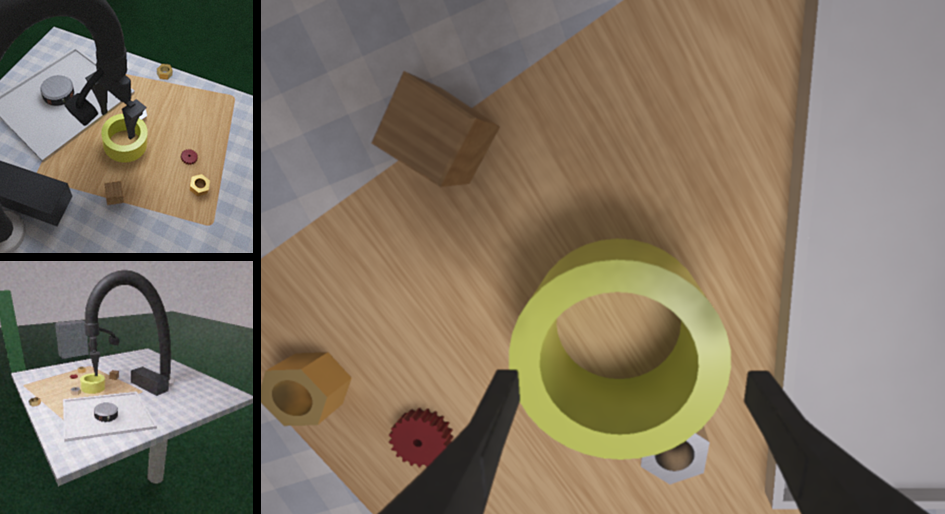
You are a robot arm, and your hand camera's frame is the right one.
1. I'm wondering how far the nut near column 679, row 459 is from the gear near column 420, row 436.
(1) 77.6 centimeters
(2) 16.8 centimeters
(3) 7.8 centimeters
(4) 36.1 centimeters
2
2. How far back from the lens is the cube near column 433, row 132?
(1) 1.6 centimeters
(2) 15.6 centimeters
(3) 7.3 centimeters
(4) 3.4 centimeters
2
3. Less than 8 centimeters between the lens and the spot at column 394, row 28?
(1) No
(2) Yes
1
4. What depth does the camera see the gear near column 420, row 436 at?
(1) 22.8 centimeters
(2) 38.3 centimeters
1
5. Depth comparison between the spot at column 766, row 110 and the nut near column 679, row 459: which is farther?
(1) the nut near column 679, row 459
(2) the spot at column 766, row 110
1
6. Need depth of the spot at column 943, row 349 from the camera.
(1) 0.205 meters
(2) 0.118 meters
1
